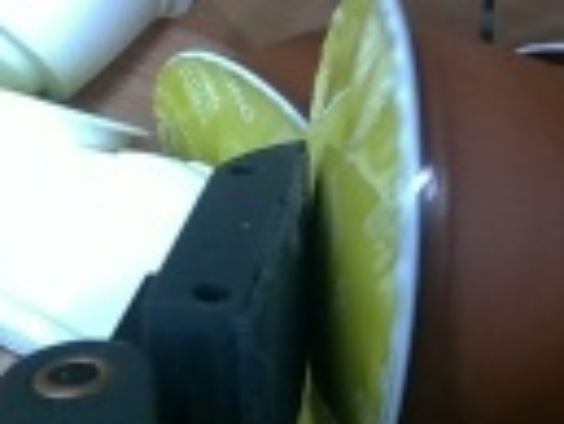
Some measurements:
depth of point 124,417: 6.6 cm
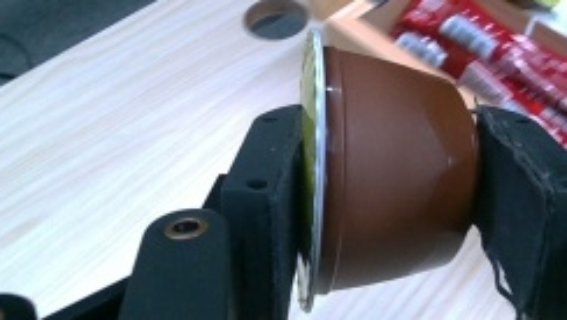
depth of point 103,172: 32.4 cm
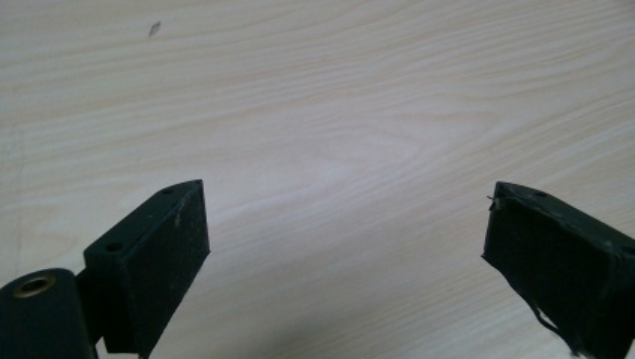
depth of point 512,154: 18.6 cm
